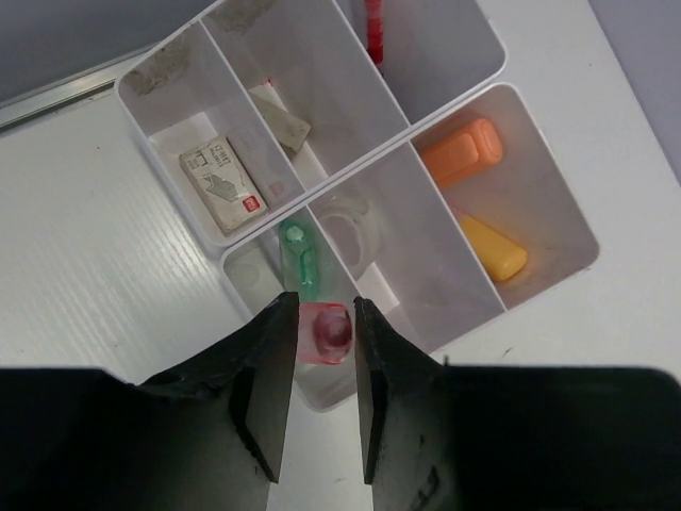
The estimated depth of the orange marker @ 471,149 from the camera is 19.6 centimeters.
Measured left/right from the fingertips, the divided white box @ 296,50 sits 1.9 centimeters to the left.
The approach-axis offset between the TCP and the divided white box @ 296,50 is 14.8 centimeters.
Measured sideways from the fingers, the position of the orange marker @ 471,149 is 6.7 centimeters to the right.
